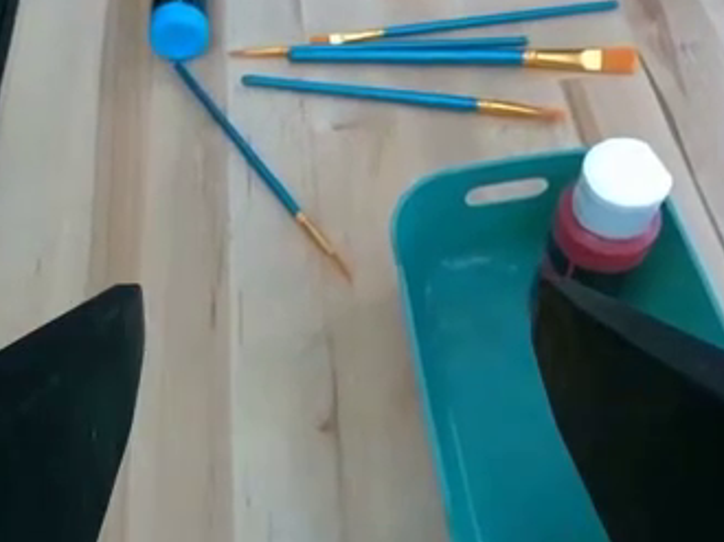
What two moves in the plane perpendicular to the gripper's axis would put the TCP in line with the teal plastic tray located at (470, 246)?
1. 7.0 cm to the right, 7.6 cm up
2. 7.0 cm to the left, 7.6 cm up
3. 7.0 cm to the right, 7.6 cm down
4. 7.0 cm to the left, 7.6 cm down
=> 3
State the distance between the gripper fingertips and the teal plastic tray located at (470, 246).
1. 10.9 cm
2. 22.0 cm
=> 2
